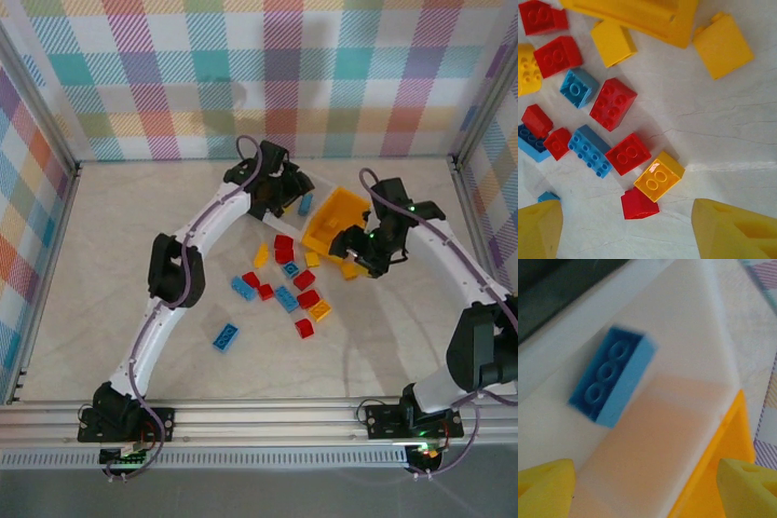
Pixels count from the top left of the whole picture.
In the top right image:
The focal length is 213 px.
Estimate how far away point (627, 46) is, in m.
0.193
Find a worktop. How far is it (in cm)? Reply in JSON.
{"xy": [733, 140], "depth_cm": 19.4}
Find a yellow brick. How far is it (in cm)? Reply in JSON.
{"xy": [722, 46], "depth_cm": 15.8}
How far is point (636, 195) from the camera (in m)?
0.251
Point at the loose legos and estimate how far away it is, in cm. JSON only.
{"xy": [613, 103], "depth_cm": 21.9}
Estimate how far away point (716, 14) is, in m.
0.164
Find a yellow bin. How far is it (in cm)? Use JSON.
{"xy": [636, 13], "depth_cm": 15.4}
